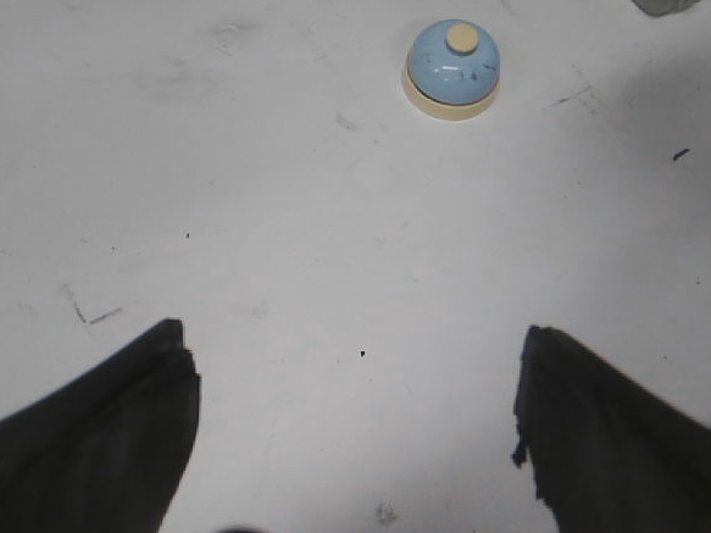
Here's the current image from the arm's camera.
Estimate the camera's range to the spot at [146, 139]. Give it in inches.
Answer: Estimated at 14.3 in.
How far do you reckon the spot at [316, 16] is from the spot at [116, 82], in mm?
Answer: ~140 mm
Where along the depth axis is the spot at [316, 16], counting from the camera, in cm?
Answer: 40.9 cm or so.
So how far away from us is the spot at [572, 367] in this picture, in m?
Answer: 0.096 m or so.
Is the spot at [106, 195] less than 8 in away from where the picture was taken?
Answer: No
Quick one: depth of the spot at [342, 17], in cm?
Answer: About 41.0 cm from the camera.
